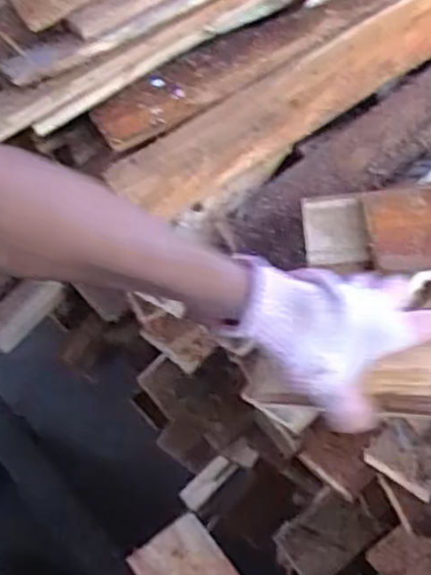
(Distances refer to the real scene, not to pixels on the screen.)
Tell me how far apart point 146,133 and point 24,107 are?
11.9 centimetres

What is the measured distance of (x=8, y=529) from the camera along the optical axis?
1.164 meters

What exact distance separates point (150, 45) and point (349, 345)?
1.499 ft

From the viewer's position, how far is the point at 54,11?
2.560ft

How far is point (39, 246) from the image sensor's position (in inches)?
17.16

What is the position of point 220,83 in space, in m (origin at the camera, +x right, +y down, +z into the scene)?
(0.007, -0.216, 0.771)

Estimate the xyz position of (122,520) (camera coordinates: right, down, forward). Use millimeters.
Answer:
(-147, 375, 1162)

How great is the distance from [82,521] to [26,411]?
24.2cm

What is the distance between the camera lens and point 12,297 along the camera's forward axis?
0.989 metres

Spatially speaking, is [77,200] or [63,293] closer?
[77,200]

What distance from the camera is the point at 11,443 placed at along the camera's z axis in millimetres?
1271

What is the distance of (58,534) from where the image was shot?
1.158 m

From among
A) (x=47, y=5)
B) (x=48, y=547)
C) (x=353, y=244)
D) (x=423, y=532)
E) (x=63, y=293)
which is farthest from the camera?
(x=48, y=547)

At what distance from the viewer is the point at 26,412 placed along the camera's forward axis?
1.307 meters

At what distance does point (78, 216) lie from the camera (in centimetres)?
42.9

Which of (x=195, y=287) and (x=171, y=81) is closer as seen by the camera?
(x=195, y=287)

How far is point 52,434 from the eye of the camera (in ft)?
4.205

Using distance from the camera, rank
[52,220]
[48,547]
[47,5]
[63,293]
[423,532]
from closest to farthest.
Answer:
[52,220]
[423,532]
[47,5]
[63,293]
[48,547]

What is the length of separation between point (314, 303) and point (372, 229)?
172 millimetres

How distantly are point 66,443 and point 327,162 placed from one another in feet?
2.517

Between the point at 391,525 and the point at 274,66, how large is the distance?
0.509m

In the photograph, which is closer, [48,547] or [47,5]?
[47,5]

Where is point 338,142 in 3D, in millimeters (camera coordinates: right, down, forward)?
(128, -151, 737)
